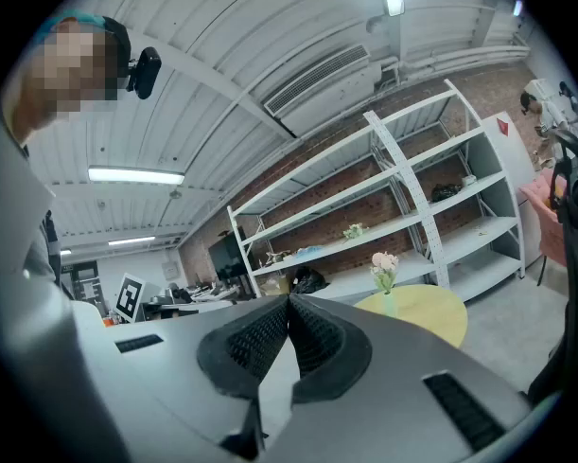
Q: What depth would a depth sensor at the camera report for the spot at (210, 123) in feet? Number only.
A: 4.6
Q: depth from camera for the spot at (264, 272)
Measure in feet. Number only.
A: 5.6
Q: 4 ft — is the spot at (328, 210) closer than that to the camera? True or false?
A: false
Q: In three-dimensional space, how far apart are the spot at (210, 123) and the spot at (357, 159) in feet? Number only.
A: 6.2
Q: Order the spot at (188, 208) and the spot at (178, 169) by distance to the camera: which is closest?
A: spot at (178, 169)
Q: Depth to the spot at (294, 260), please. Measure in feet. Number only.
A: 4.9
